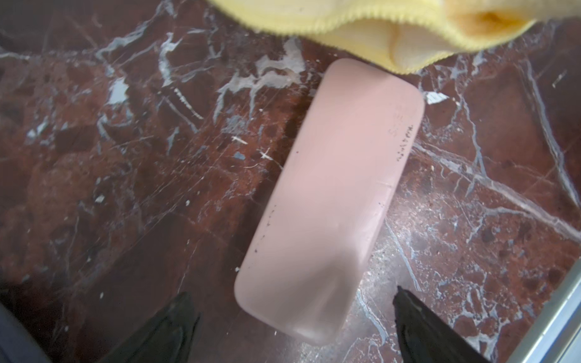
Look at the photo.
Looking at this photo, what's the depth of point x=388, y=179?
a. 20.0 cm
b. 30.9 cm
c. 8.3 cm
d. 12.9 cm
d.
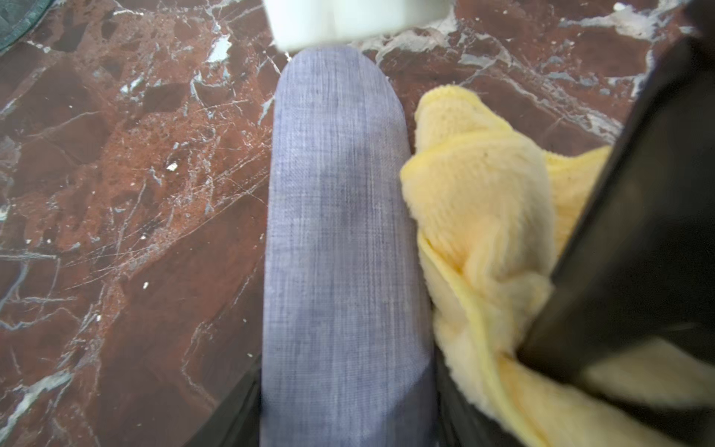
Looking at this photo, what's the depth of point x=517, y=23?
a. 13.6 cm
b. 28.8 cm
a.
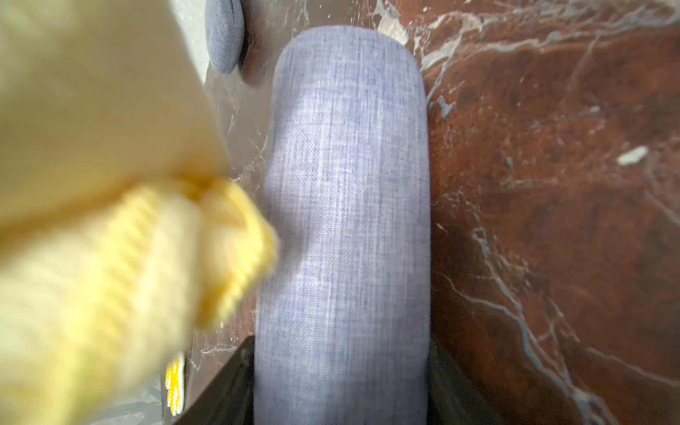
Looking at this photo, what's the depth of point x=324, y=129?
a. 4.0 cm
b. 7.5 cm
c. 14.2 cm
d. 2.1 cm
b.
